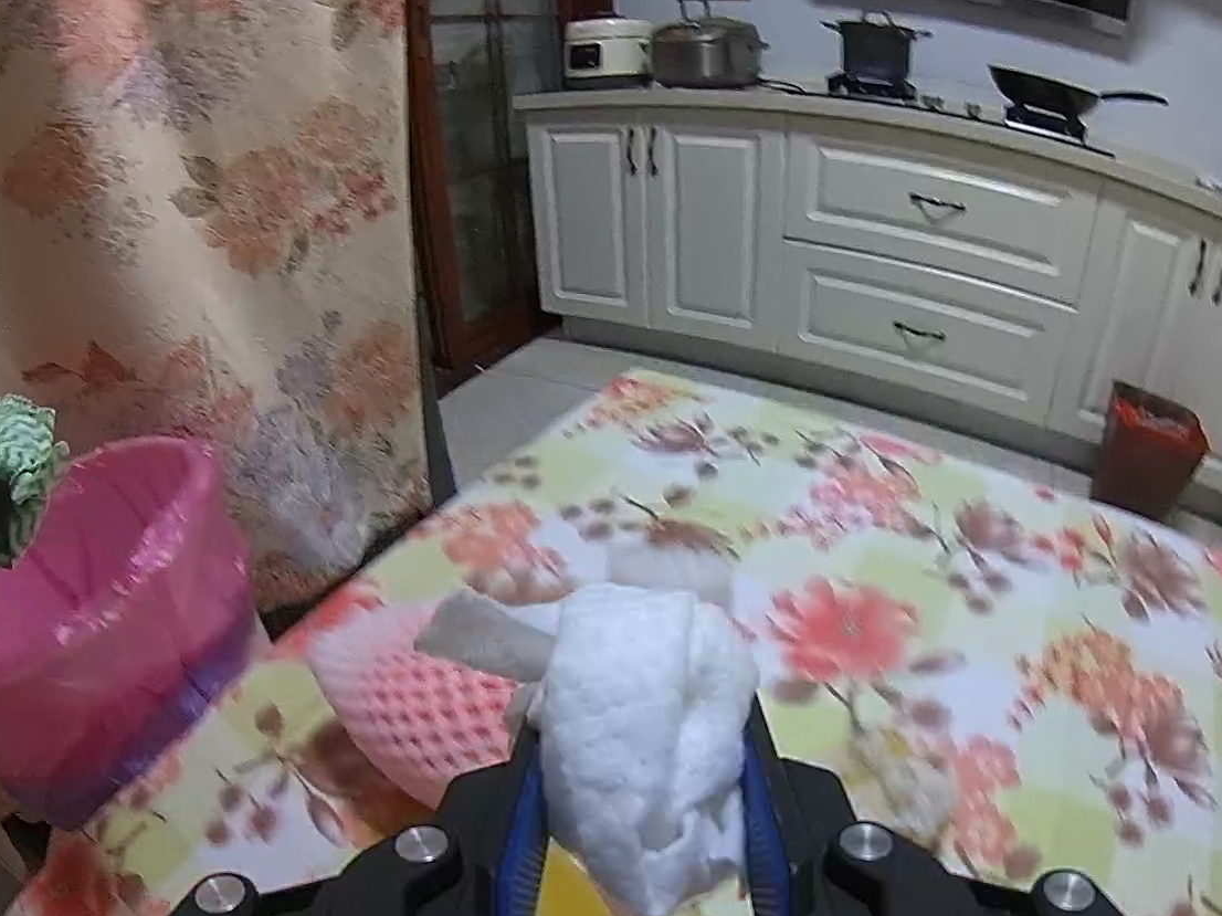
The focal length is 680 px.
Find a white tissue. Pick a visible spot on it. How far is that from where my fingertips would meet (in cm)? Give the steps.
Where the fingertips would meet: at (649, 737), depth: about 12.9 cm
White tissue: at (650, 677), depth: about 10.1 cm
Ahead = object depth - fingertip depth = 10.1 - 12.9 = -2.8 cm
Right of the fingertips: about 0.0 cm
Down from the fingertips: about -1.7 cm
Distance = sqrt(ahead^2 + right^2 + down^2) = sqrt((-2.8)^2 + 0.0^2 + (-1.7)^2) = 3.3 cm
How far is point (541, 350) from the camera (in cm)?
202.9
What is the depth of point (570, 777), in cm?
9.4
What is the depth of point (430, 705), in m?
0.232
